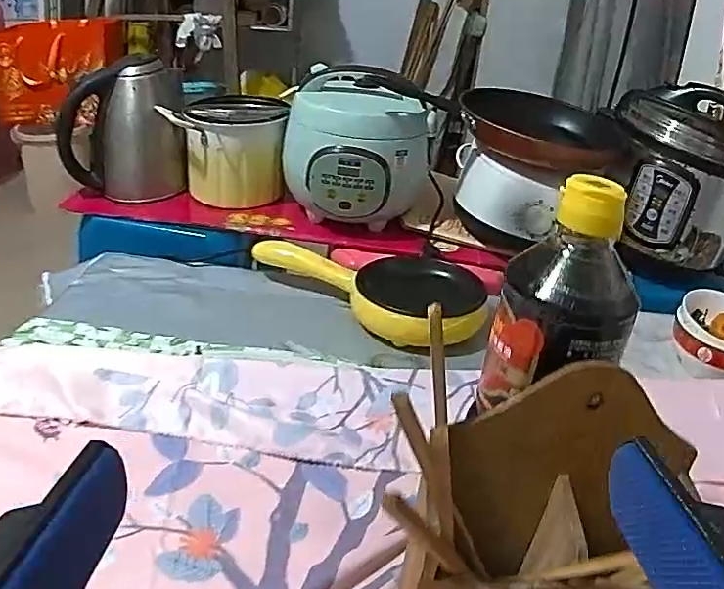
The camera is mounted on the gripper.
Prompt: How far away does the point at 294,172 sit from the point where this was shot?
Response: I'd estimate 33.5 in.

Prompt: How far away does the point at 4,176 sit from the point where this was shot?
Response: I'd estimate 77.1 in.

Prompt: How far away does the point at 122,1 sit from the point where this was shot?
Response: I'd estimate 73.4 in.

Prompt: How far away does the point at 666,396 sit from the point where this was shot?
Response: I'd estimate 21.5 in.

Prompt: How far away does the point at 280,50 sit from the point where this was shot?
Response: I'd estimate 78.9 in.

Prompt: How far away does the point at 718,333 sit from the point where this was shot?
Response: I'd estimate 24.8 in.

